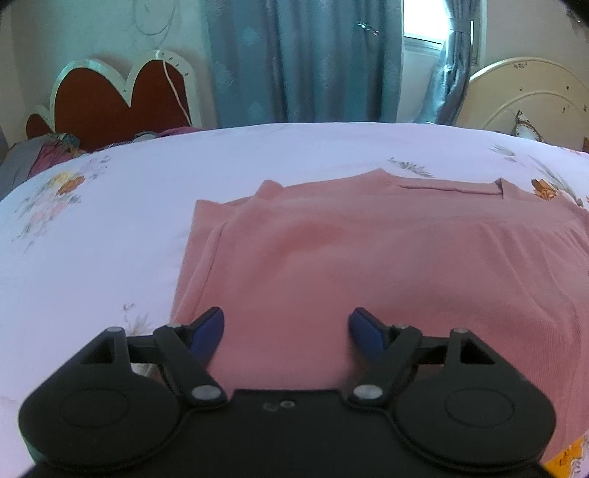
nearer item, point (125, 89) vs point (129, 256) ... point (129, 256)
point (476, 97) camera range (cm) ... 100
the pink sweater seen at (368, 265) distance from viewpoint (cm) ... 17
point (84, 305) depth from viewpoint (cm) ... 17
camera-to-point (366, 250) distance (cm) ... 18
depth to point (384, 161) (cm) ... 32
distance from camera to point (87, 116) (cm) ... 113
